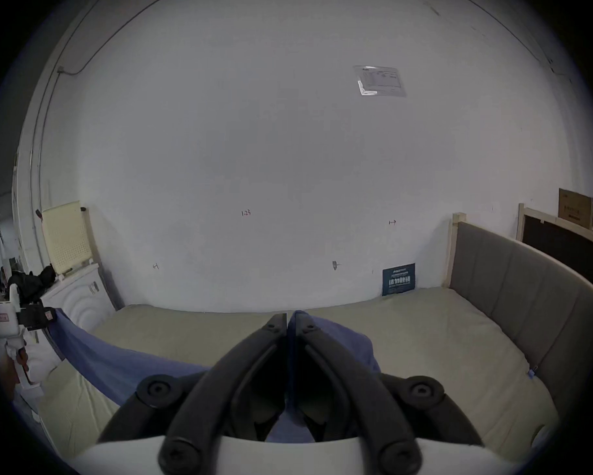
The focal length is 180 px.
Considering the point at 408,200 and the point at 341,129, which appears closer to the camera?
the point at 341,129

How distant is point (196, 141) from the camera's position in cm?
67.1

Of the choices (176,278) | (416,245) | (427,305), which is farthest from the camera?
(176,278)

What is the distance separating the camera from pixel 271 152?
0.68 meters

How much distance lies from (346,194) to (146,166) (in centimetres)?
99.6

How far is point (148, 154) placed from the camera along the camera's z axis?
0.69m

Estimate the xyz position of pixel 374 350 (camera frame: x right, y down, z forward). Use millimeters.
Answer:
(253, 367, 497)

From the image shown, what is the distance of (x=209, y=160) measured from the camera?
69.5 centimetres

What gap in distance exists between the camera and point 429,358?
1.259ft

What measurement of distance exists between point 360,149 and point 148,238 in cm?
114.4

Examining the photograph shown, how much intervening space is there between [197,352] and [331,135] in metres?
1.00

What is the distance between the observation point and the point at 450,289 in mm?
646

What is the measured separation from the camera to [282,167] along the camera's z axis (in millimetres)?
693

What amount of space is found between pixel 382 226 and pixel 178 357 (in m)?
0.99

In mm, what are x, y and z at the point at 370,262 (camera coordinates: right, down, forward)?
(328, 113, 778)

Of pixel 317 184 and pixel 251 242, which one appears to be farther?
pixel 251 242

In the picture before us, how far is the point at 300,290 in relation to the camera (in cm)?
82.6

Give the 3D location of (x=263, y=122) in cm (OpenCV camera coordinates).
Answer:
(-13.0, -46.2, 64.5)

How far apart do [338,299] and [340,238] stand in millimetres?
296

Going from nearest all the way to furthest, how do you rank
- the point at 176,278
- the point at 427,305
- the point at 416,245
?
1. the point at 427,305
2. the point at 416,245
3. the point at 176,278

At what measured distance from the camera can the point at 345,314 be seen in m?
0.72

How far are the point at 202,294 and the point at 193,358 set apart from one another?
15.29 inches

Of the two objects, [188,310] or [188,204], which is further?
[188,310]
